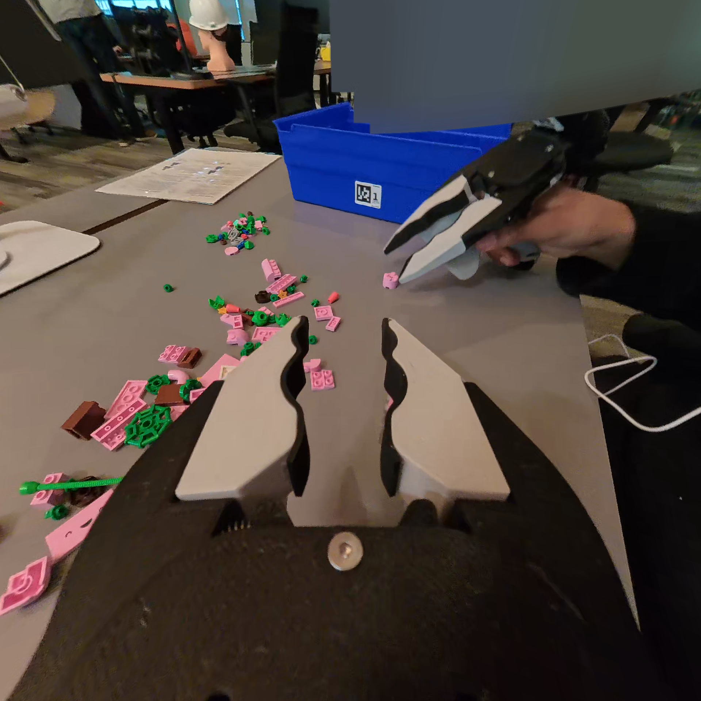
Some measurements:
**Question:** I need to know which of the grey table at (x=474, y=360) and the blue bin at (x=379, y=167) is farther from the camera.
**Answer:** The blue bin.

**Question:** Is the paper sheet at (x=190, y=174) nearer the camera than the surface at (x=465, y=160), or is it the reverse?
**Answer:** The surface at (x=465, y=160).

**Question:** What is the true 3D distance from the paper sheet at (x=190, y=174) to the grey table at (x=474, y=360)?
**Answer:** Roughly 24.0 in.

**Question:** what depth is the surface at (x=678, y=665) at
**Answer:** Roughly 4.9 in.

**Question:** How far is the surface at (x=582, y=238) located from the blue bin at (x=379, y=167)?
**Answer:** Roughly 9.6 in.

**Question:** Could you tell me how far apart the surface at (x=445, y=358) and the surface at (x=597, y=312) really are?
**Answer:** Roughly 64.0 in.

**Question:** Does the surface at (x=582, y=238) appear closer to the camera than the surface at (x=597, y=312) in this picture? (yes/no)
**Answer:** Yes.

